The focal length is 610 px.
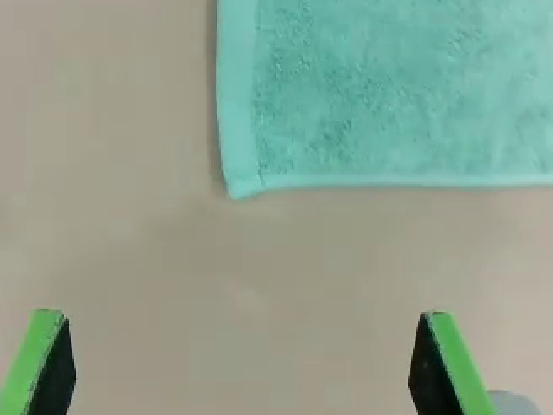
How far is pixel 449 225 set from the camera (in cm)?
32.5

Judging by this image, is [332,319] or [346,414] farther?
[346,414]

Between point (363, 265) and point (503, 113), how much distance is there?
0.359 feet

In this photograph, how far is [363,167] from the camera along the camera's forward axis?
0.296 meters

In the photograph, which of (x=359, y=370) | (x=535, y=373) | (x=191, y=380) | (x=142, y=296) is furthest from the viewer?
(x=535, y=373)

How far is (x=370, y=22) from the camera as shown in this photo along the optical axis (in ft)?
0.880

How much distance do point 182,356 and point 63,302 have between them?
0.229ft

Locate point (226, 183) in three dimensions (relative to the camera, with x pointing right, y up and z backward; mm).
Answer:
(-23, 11, -281)

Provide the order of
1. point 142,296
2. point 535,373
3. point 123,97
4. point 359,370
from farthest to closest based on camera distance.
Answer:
point 535,373
point 359,370
point 142,296
point 123,97

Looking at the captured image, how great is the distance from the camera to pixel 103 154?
262 mm

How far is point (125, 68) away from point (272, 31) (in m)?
0.066

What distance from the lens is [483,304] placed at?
0.355 m

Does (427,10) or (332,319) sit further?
(332,319)

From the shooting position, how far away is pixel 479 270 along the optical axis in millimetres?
343

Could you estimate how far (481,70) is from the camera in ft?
0.960

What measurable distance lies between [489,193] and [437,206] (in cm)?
3.3

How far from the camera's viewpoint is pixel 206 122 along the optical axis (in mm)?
268

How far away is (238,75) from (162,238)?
0.085 m

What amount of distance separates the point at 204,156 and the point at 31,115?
3.15 inches

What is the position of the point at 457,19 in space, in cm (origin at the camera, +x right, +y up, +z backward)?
(8.9, 9.0, -27.9)

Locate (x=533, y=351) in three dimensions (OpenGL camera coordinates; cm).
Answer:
(17.6, -10.1, -38.7)

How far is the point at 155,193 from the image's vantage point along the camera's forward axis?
0.275 m
